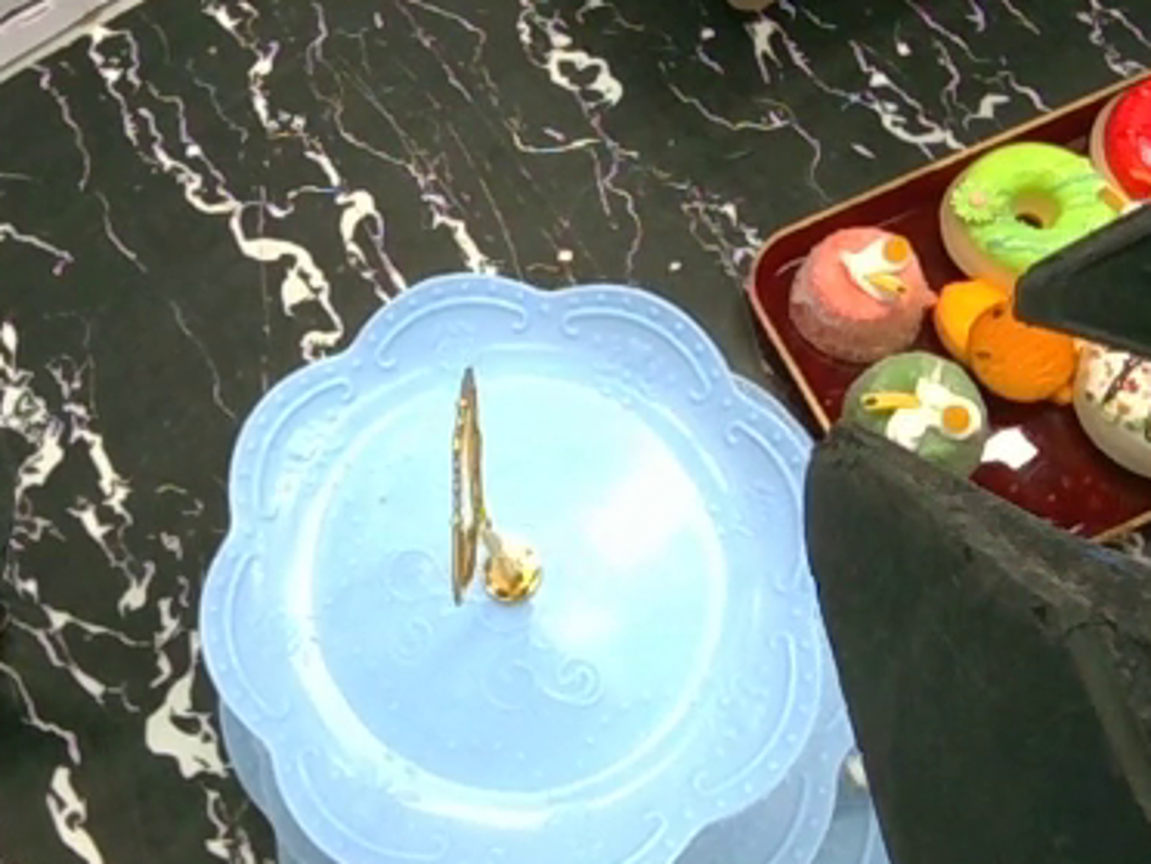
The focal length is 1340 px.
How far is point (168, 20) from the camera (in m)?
0.702
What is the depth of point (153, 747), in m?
0.535
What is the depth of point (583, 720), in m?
0.320
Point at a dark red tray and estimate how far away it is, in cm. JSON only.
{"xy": [1062, 484], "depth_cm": 52.4}
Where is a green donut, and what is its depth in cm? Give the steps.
Location: (1025, 205)
Endpoints: (947, 250), (1089, 161)
Size in pixels = sqrt((1089 - 947)^2 + (250 - 161)^2) = 168 px
Physical size ≈ 6.8 cm
Depth = focal length * physical size / size in pixels = 1340 * 6.8 / 168 = 54.2 cm
